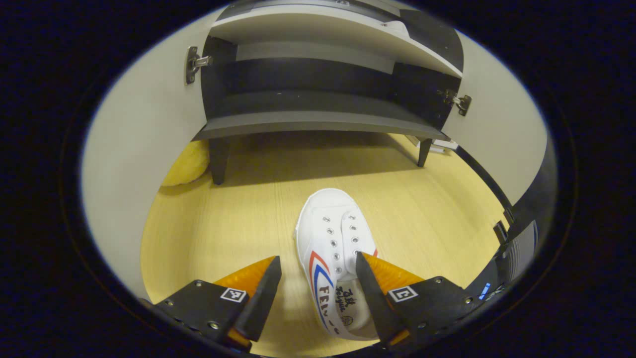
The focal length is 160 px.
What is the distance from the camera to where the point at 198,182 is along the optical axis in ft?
0.786

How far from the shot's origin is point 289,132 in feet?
1.275

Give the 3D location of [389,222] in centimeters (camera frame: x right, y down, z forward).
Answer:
(11.2, 7.4, 22.2)

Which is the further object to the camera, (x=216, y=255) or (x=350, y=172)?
(x=350, y=172)

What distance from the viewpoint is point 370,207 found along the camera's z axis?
24.1cm

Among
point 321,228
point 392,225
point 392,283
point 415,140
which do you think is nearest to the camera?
point 392,283

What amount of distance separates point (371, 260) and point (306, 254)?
0.197 ft

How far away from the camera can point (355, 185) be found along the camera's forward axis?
10.83 inches

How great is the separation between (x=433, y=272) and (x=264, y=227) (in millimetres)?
269

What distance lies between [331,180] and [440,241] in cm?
23.8

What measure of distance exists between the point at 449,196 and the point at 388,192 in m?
0.184

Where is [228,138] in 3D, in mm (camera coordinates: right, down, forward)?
(-137, -73, 207)

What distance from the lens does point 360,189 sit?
0.268 m

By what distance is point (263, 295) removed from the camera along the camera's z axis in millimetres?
74

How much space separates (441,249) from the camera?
0.182 meters

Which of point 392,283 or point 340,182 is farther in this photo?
point 340,182

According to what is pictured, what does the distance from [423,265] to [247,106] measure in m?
0.395

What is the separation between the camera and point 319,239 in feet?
0.472

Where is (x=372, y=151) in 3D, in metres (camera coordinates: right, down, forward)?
(0.133, -0.080, 0.363)

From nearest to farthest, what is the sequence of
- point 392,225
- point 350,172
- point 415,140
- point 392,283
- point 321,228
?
1. point 392,283
2. point 321,228
3. point 392,225
4. point 350,172
5. point 415,140

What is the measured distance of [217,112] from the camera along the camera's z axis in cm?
19.5

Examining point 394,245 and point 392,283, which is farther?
point 394,245

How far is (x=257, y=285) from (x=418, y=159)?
0.457m
